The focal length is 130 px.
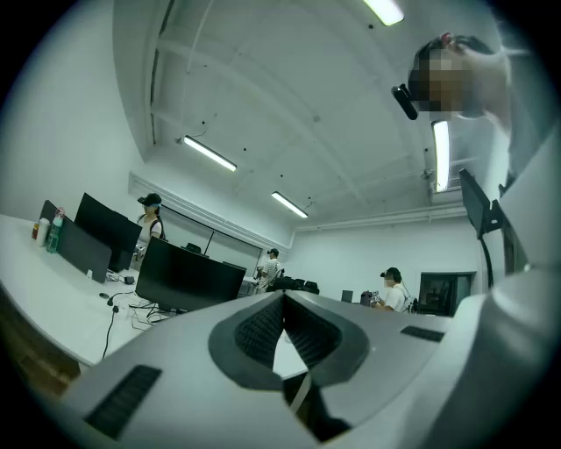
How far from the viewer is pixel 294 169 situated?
2952 millimetres

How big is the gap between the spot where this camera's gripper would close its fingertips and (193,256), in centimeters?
80.2

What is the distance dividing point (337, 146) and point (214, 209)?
3397 millimetres

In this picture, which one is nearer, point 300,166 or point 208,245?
point 300,166

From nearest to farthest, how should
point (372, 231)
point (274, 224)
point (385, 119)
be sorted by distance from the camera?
1. point (385, 119)
2. point (372, 231)
3. point (274, 224)

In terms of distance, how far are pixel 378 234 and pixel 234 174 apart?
4.176m

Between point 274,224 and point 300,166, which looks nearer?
point 300,166

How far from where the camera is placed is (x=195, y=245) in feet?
7.690

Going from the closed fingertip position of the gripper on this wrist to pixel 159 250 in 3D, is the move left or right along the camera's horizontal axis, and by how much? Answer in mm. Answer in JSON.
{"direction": "left", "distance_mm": 695}

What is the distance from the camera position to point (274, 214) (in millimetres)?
4546

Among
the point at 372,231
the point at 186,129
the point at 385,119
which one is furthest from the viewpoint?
the point at 372,231

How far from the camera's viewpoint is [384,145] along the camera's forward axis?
5.635ft

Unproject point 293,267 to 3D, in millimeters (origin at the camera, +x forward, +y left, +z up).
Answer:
(4484, -421, -1511)

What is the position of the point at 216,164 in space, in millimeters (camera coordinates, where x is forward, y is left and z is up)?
(3224, 1775, 1650)

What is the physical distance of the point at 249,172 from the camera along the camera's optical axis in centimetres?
313.5

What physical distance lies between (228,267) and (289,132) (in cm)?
240.0

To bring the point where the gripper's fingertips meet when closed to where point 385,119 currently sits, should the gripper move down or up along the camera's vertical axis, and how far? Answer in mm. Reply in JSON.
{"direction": "up", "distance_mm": 1623}

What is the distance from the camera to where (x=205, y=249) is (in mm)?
3567

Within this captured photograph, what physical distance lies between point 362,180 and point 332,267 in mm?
2418

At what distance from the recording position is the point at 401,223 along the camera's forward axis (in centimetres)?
257.4

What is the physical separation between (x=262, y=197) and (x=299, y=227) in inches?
64.52

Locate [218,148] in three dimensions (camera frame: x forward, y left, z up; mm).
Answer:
(2799, 1522, 1860)

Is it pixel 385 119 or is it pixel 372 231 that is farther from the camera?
pixel 372 231

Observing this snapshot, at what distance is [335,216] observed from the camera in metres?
3.988

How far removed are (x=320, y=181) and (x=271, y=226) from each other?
217.2cm

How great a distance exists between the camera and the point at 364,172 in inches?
94.42

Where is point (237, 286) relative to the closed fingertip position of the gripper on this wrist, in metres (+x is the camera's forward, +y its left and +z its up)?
(0.714, 0.305, -0.364)
